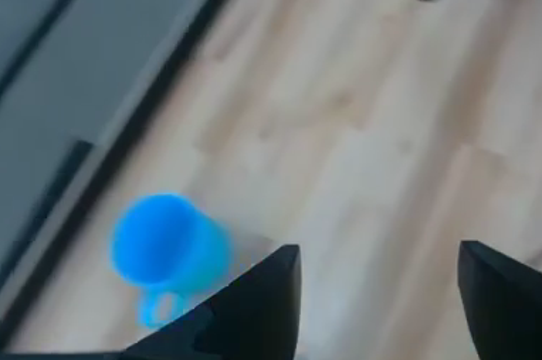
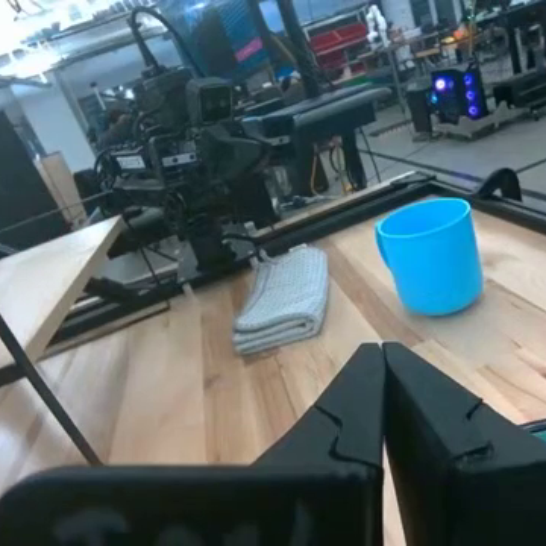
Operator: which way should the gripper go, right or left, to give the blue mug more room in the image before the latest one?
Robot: Right
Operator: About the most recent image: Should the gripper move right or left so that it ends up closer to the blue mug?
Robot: Right
